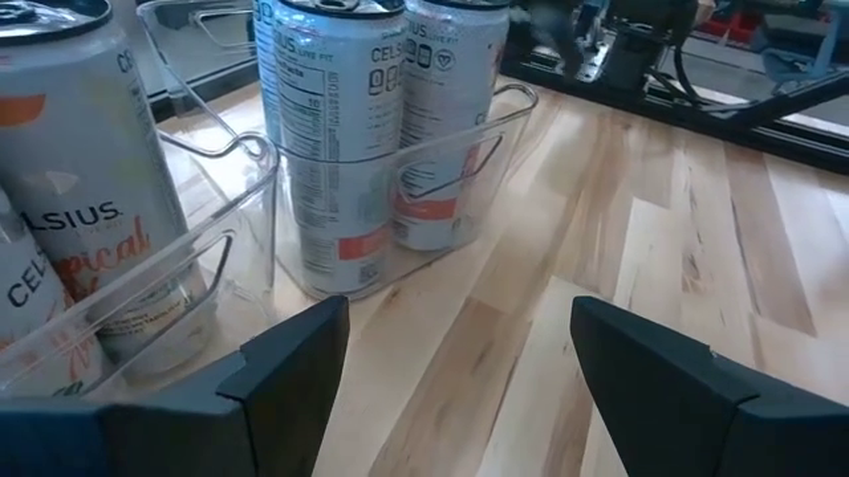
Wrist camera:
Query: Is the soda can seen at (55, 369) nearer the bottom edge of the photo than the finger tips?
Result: yep
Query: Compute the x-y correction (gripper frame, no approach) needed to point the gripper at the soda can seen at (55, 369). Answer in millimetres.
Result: left 141 and down 37
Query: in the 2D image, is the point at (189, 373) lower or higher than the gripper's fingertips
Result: lower
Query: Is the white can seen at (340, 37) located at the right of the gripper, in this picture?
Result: nope
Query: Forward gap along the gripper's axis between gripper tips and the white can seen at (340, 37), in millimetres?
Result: 76
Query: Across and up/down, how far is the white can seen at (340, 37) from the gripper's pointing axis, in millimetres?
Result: left 42 and up 72
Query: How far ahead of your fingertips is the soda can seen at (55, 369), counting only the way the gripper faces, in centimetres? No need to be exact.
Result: 3
